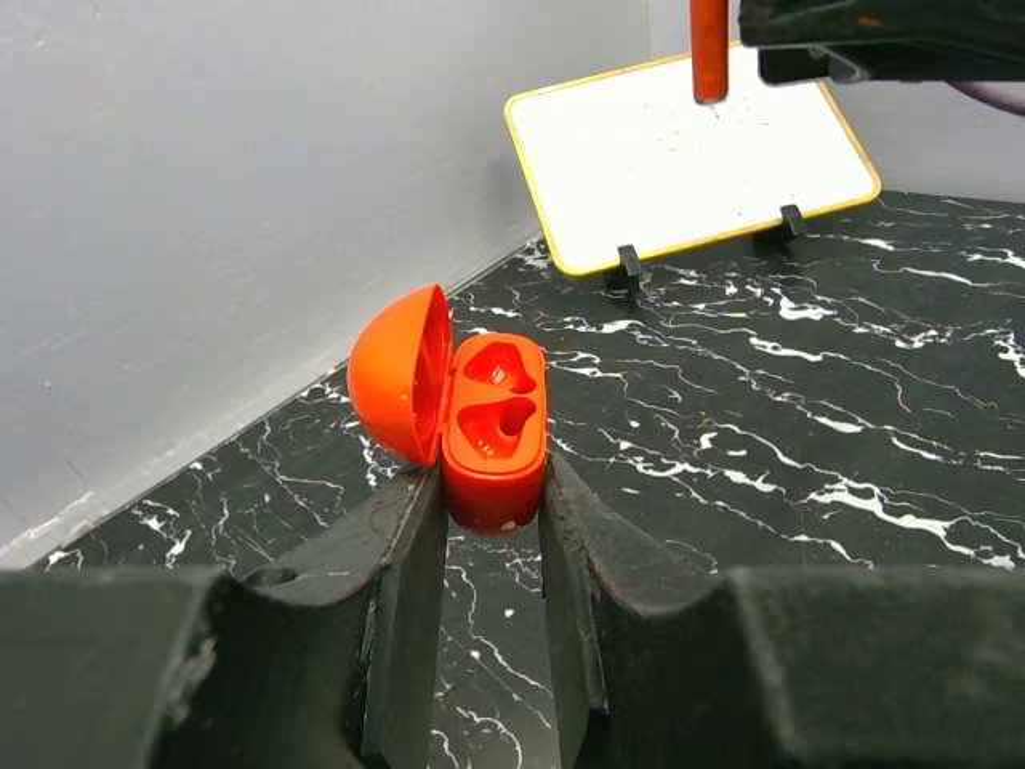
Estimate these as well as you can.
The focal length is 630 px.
The case seen at <468, 404> is roughly 4.7 cm across.
As the crow flies, the domed lid seen at <401, 361> to the case seen at <468, 404> is 1.9 cm.
The distance from the camera to the case seen at <468, 404> is 12.8 cm.
